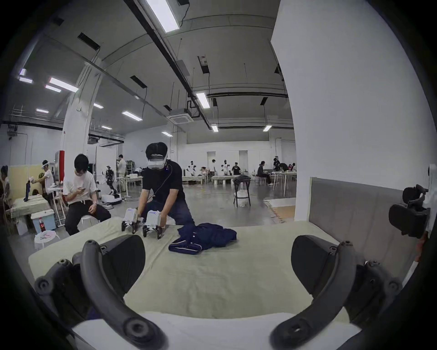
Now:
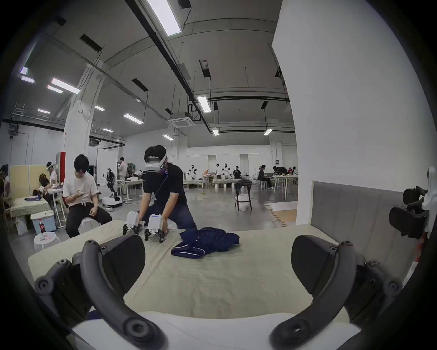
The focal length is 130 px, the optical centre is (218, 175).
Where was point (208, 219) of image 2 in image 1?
[207, 216]
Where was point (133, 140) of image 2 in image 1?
[131, 137]
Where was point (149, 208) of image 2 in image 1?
[148, 205]
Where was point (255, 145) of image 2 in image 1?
[254, 141]
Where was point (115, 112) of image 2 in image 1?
[114, 109]
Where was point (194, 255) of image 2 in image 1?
[191, 251]
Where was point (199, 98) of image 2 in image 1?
[197, 94]
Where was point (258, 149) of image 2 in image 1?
[257, 145]
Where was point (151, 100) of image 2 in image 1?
[150, 96]
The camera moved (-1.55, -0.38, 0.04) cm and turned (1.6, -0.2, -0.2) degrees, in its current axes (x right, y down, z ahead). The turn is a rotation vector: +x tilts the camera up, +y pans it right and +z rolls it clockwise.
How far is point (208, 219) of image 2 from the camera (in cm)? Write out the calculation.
In image 1: (207, 216)
Lens distortion: small
Corrected for the turn = (207, 216) rotated by (-1.6, 0.2, 0.2) degrees = (207, 220)
Shift in x = 207 - 208 = -1 px, too small to triangulate
Depth by eye ≈ 254.1 cm
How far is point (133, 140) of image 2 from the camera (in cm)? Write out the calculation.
In image 1: (131, 137)
Lens distortion: too large to triangulate
Depth by eye ≈ 967.5 cm
